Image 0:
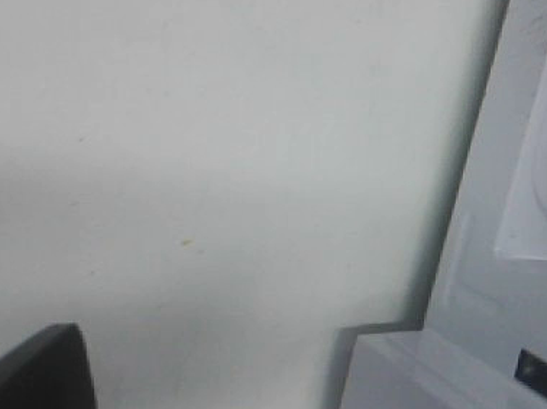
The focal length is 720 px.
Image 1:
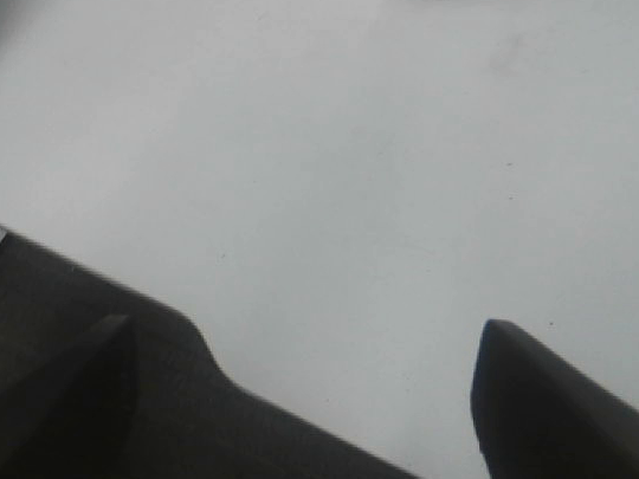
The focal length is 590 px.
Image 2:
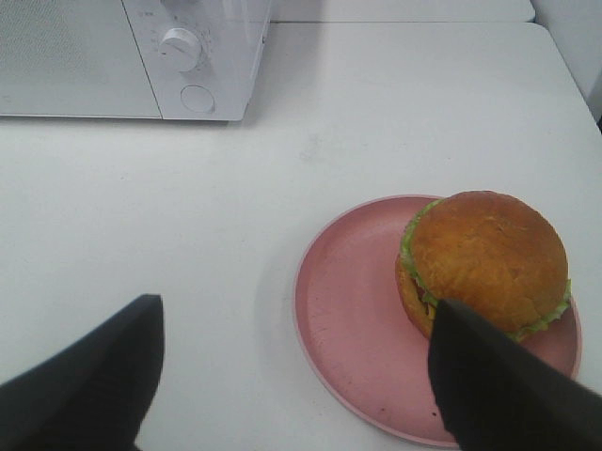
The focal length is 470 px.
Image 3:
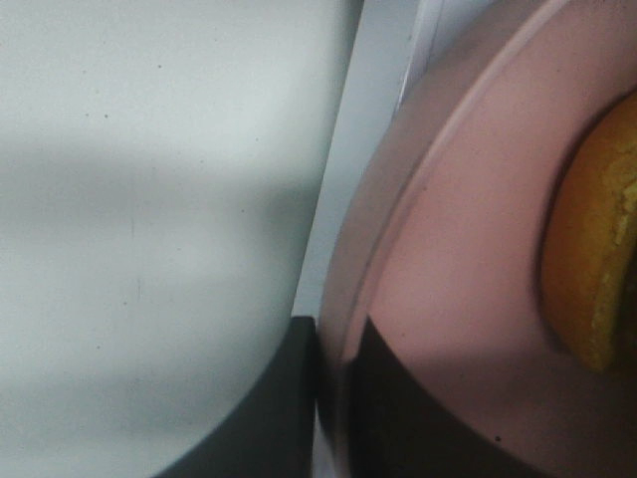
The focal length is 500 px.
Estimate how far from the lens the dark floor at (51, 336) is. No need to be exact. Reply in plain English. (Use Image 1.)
About 128 cm.
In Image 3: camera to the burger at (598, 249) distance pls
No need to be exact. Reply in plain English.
Close to 13 cm.
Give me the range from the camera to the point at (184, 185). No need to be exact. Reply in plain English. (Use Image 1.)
Depth: 42 cm.
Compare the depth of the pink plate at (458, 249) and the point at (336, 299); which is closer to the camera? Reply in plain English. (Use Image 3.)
The point at (336, 299), I think.
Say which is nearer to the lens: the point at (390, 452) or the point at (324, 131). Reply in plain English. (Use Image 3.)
the point at (390, 452)
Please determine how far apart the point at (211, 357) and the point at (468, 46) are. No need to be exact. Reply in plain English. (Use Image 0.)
That's roughly 17 cm.
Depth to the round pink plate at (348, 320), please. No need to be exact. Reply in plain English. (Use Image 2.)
It's about 38 cm away.
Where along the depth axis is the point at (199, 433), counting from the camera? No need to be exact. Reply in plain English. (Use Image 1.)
Close to 120 cm.
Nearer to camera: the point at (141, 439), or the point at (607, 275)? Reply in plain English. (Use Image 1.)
Should be the point at (607, 275).
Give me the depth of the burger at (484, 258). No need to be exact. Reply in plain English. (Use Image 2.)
Somewhere near 29 cm.
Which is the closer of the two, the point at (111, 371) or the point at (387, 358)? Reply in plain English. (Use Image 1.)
It's the point at (111, 371).
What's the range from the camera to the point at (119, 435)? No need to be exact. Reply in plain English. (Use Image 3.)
17 cm.
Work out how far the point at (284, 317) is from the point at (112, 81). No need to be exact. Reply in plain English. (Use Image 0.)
Around 12 cm, point to point.
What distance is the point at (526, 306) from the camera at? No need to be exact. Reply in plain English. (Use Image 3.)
The camera is 15 cm from the point at (526, 306).
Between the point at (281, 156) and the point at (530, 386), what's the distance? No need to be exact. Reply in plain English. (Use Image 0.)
12 cm
